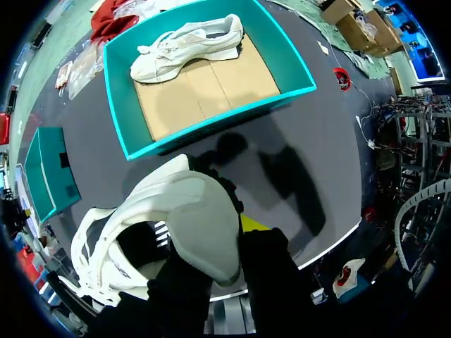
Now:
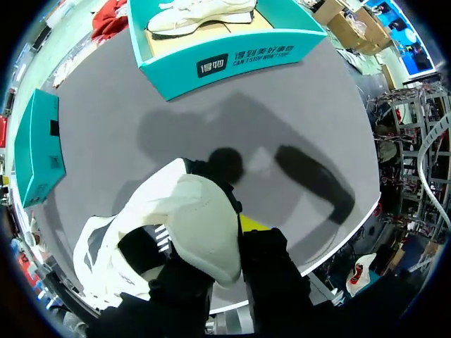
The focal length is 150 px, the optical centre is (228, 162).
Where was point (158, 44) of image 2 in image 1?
[144, 89]
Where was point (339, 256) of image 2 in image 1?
[329, 257]
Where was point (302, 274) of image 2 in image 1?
hidden
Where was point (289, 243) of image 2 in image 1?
hidden
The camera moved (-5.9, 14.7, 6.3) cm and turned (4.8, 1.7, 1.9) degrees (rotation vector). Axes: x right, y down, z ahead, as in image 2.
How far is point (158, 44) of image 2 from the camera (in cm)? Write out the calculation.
Match in image 1: (144, 89)
Lens distortion: too large to triangulate
Estimated depth ≈ 26.1 cm
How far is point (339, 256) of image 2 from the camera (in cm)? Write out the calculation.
Match in image 1: (329, 257)
Lens distortion: too large to triangulate
Estimated depth ≈ 113.8 cm
